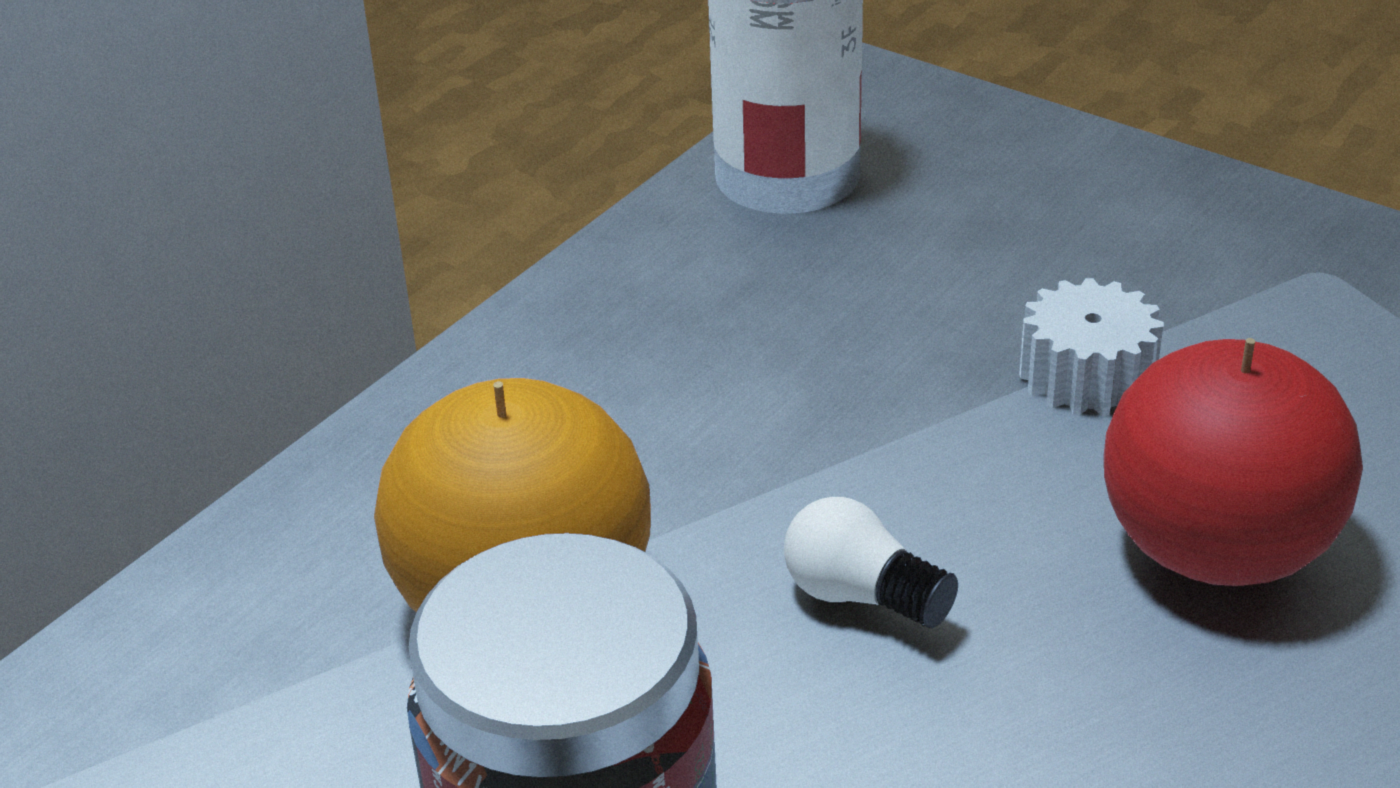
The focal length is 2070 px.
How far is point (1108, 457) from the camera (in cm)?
57.7
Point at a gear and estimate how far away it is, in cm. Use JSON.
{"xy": [1087, 344], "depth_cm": 64.1}
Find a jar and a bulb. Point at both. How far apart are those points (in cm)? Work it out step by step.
Jar: pixel (560, 672), depth ≈ 42.2 cm
Bulb: pixel (863, 563), depth ≈ 56.8 cm
Offset across the image ≈ 7.4 cm
Depth offset = 56.8 − 42.2 = 14.6 cm
Total distance = √(offset across the image² + depth offset²) = √(7.4² + 14.6²) = 16.4 cm
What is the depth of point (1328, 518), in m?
0.555
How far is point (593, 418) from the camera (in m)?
0.557
